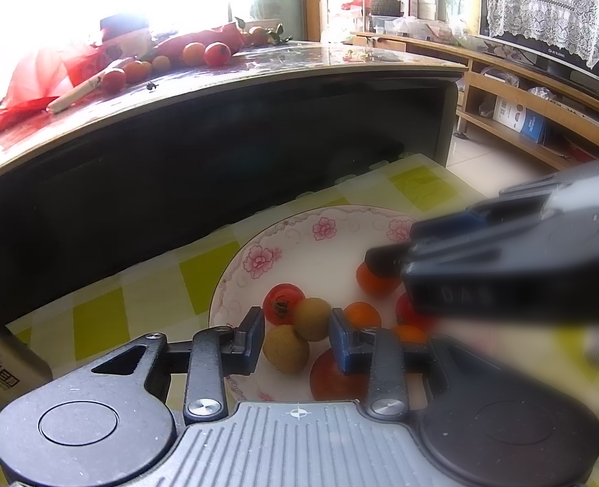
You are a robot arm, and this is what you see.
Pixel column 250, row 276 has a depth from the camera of 216 millimeters.
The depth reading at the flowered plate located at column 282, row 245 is 234 millimeters.
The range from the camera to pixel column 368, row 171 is 336 millimeters.
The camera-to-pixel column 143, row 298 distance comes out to 230 millimeters.
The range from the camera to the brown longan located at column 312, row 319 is 170 millimeters.
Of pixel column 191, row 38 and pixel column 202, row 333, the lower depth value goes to pixel column 202, row 333.
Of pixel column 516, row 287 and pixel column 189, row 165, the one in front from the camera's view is pixel column 516, row 287.
